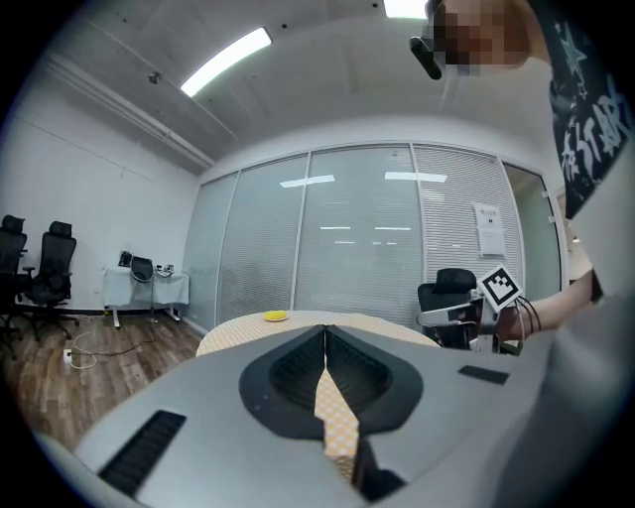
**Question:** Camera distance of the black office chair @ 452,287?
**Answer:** ~0.796 m

